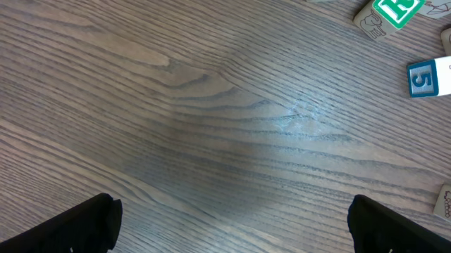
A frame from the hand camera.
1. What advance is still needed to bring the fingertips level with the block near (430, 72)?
The block near (430, 72): 113 millimeters.
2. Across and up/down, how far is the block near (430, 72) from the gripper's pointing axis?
It's 165 millimeters right and 31 millimeters up in the gripper's frame.
